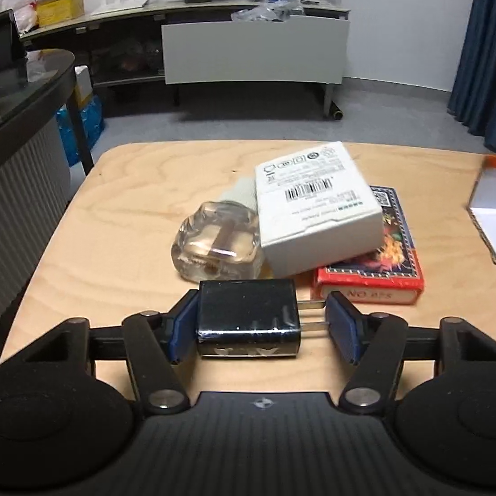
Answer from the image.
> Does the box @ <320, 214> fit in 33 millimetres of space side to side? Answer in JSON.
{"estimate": false}
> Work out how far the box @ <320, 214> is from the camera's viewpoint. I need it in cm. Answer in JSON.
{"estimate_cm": 17.1}
